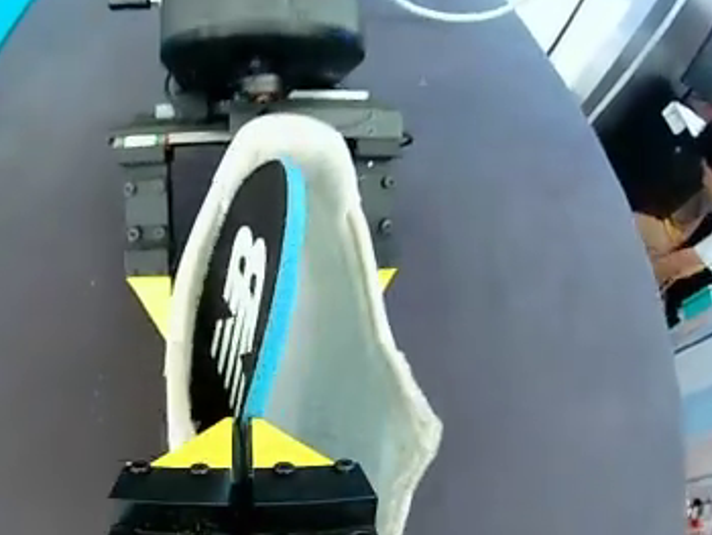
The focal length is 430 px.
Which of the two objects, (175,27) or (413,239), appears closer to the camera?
(175,27)

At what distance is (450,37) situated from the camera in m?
0.437

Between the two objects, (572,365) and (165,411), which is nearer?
(165,411)

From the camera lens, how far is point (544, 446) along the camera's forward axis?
0.832 ft

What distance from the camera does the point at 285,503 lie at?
75 millimetres

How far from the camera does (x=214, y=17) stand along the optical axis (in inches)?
3.84

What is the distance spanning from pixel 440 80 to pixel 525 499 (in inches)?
14.00

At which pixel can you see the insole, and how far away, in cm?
[232, 310], 12.6 cm

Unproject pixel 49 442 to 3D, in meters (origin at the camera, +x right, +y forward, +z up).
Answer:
(-0.145, 0.161, -0.091)

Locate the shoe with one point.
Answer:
[391, 391]

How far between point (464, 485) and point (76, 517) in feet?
0.690

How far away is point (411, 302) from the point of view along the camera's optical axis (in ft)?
0.868

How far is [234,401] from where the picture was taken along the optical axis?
11.5cm

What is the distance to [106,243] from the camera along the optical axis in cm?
21.5

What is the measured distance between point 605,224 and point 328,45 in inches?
14.60

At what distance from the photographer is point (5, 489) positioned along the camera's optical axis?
0.140 metres

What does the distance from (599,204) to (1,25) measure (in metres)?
0.594

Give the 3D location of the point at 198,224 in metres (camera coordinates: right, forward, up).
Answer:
(-0.057, 0.148, 0.016)

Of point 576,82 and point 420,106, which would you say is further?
point 576,82
